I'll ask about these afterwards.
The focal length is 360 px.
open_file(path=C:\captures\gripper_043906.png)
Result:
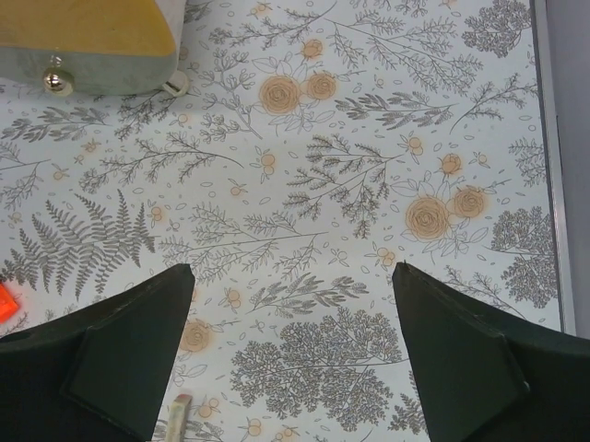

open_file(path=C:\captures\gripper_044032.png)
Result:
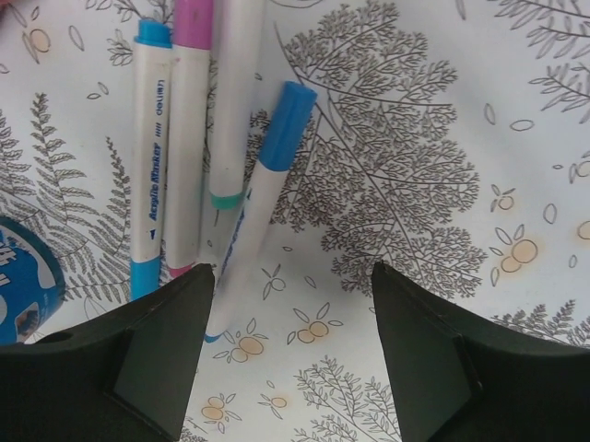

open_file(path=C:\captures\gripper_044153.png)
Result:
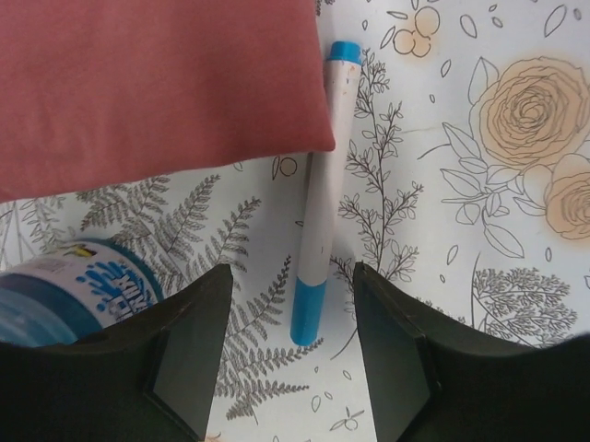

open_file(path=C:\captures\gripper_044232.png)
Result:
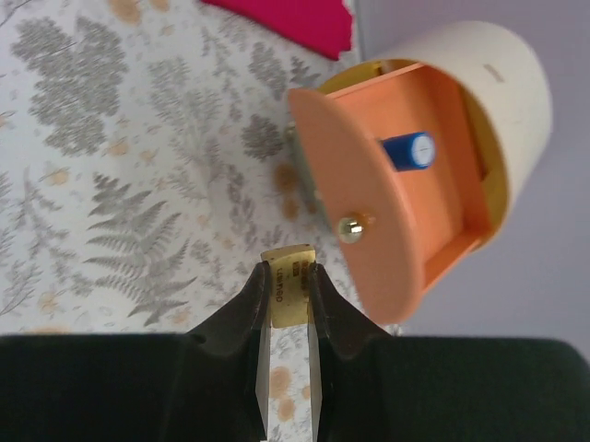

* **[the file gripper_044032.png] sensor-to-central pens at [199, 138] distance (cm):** 13.4
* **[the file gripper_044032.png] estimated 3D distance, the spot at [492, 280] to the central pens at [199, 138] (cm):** 13.5
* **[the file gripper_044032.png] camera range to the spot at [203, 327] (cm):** 13.4
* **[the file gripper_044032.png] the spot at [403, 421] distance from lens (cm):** 10.8
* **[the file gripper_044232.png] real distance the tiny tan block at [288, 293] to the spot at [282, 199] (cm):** 33.3
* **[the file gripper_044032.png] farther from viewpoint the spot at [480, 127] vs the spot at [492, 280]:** spot at [492, 280]
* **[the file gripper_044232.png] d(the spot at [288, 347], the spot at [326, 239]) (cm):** 15.7
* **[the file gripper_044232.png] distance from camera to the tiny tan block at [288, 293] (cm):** 14.5
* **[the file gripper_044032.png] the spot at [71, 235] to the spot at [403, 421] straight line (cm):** 15.7
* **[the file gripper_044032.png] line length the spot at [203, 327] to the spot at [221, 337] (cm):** 5.3
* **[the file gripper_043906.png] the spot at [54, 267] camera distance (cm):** 34.3
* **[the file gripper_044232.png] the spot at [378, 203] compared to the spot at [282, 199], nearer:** spot at [378, 203]
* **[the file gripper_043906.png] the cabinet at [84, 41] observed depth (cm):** 24.5
